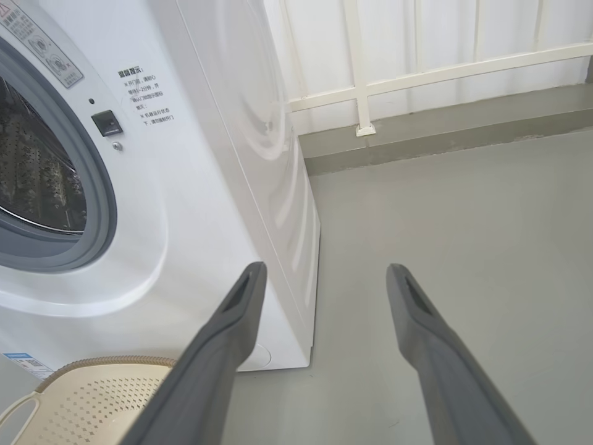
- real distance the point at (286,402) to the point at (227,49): 500 mm
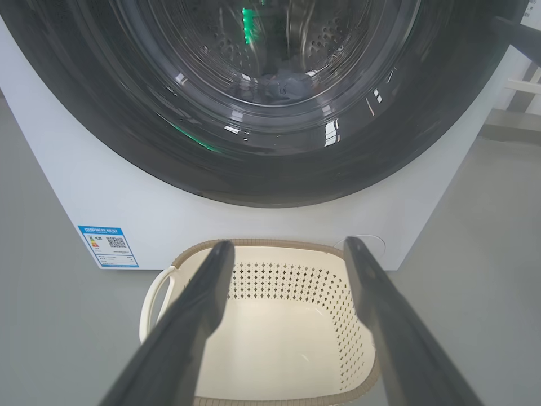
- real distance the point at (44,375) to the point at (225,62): 493 mm
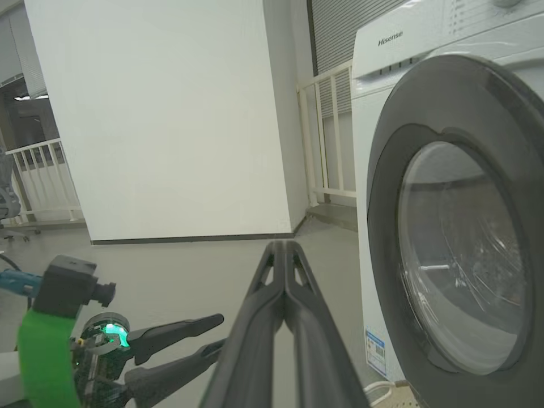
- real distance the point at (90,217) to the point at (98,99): 894 mm
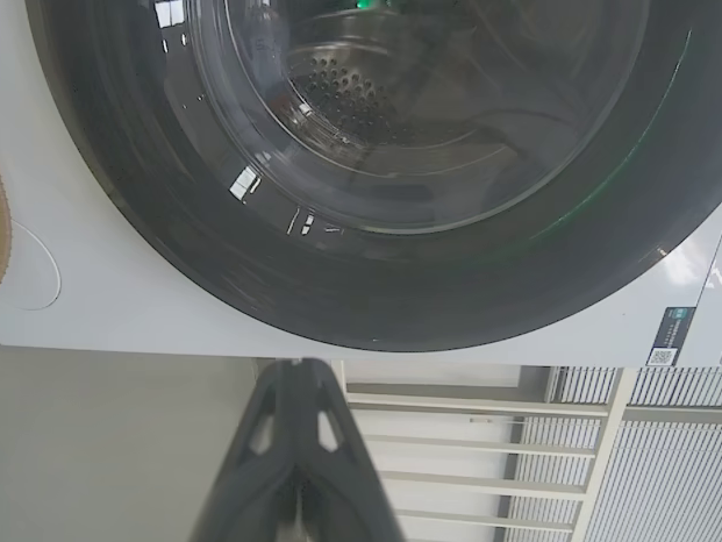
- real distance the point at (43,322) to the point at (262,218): 278 mm
